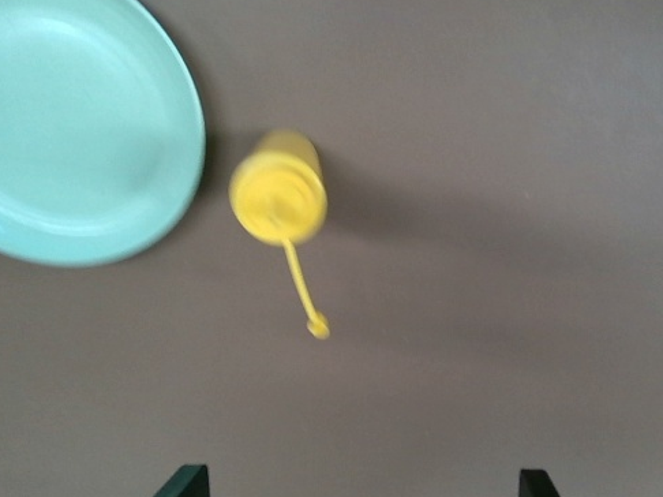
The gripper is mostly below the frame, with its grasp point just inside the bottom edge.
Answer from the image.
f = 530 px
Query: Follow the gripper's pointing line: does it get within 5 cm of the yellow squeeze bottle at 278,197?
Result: No.
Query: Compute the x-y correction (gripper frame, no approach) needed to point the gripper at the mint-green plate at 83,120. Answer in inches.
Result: 8.3 to the left, 6.0 up
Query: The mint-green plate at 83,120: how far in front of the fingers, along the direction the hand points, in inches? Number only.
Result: 8.8
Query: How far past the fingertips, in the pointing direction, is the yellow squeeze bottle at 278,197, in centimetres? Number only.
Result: 11.0
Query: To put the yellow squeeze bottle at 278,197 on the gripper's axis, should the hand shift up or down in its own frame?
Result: up
